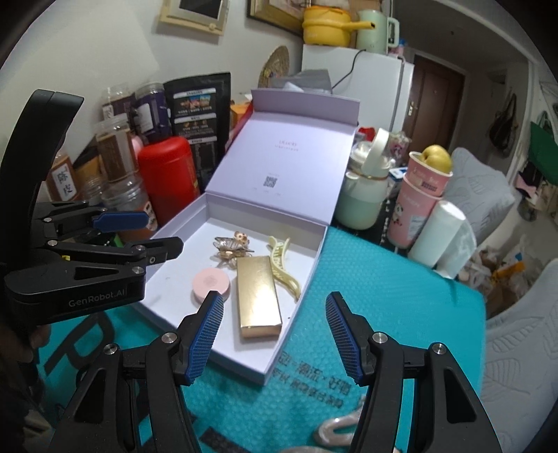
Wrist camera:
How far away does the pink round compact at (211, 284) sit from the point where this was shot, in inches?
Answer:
~10.3 in
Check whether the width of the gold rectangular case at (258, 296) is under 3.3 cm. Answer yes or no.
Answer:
no
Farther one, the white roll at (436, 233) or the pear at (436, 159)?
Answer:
the white roll
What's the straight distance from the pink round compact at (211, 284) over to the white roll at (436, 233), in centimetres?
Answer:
~36.5 cm
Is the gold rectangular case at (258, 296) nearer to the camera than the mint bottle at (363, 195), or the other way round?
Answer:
the gold rectangular case
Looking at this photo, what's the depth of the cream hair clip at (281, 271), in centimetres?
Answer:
~28.6 cm
